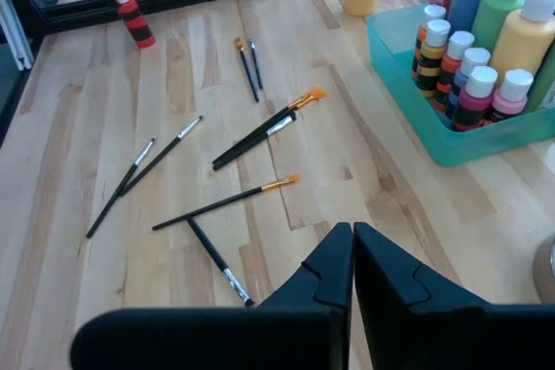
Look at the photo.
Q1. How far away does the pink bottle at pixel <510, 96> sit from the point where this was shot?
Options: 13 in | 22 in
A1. 13 in

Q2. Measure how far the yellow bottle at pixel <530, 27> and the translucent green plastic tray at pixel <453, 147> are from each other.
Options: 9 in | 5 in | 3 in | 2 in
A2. 5 in

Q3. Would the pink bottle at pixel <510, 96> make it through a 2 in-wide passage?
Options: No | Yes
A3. Yes

